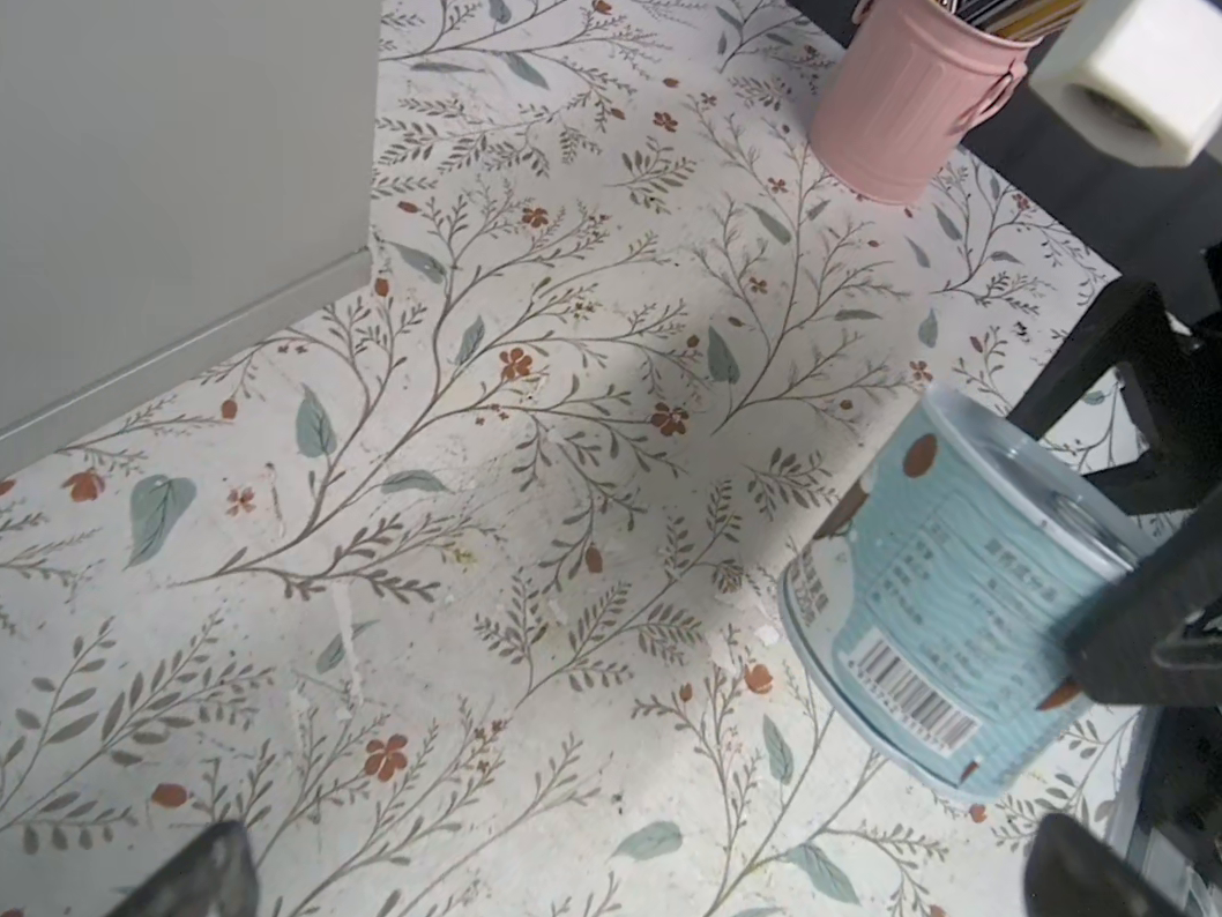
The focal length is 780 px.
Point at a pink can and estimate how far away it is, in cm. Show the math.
Position in the image: (924, 81)
Edges: (843, 57), (967, 131)
Size in pixels = √((967 − 843)² + (131 − 57)²) = 144 px
Physical size ≈ 8.6 cm
Distance from the camera = focal length × physical size ÷ size in pixels = 780 × 8.6 ÷ 144 = 46.6 cm
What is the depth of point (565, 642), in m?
0.298
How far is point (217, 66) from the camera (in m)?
0.220
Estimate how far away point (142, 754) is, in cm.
23.8
